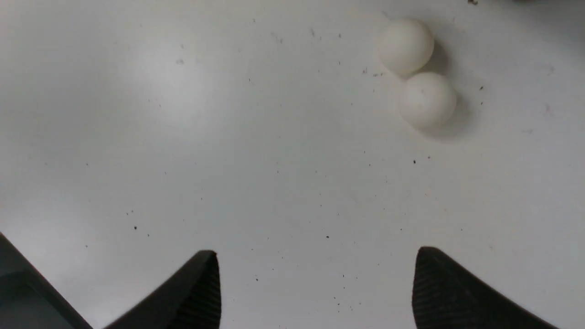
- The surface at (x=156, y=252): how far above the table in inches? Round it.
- roughly 0 inches
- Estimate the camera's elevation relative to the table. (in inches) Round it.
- roughly 13 inches
